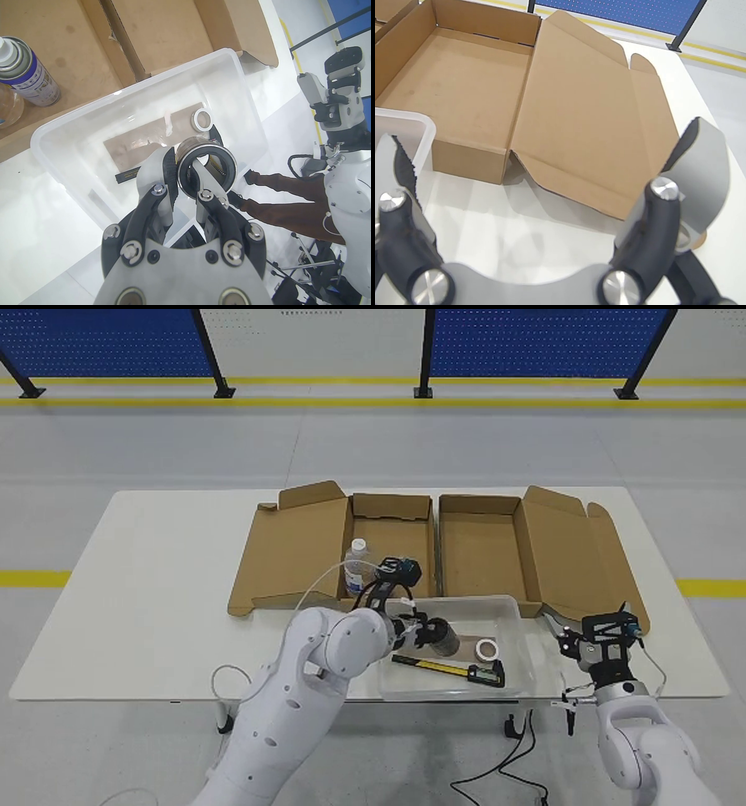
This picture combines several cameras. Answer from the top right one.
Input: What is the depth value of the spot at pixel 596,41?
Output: 49 centimeters
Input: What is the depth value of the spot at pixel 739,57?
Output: 256 centimeters
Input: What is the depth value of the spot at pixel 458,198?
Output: 28 centimeters
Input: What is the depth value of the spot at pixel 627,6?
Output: 220 centimeters
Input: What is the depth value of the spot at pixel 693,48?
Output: 245 centimeters
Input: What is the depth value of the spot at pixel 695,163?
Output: 9 centimeters
